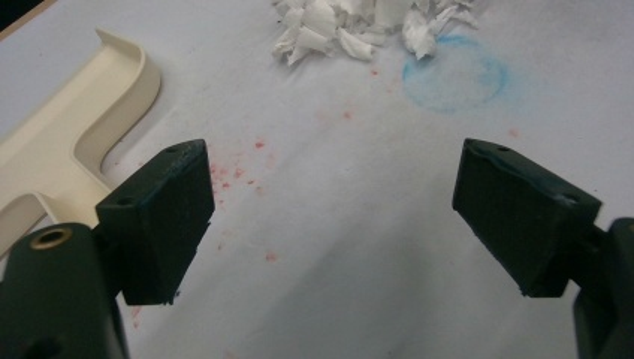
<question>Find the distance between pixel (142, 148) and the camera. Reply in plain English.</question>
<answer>I'd estimate 18.5 cm.</answer>
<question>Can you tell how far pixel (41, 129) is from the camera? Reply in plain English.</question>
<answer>Approximately 22.0 cm.</answer>
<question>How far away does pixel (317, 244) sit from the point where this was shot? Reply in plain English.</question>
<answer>The camera is 13.0 cm from pixel (317, 244).</answer>
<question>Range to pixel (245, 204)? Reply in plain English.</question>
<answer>Somewhere near 14.8 cm.</answer>
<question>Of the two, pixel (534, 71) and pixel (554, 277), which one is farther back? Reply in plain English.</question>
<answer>I think pixel (534, 71).</answer>
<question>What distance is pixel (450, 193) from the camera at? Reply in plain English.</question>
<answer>About 12.6 cm from the camera.</answer>
